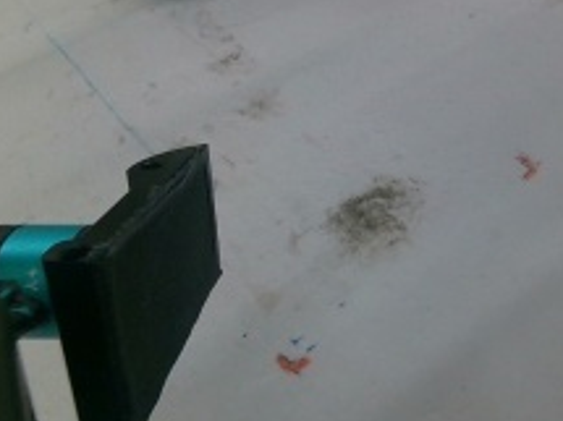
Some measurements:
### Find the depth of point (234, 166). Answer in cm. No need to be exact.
About 21 cm.

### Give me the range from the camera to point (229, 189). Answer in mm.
About 205 mm.

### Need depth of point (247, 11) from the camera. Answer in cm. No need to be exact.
About 28 cm.

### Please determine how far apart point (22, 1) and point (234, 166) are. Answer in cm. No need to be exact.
About 20 cm.

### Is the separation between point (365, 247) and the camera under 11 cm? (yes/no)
No.

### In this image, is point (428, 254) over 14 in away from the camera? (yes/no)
No.

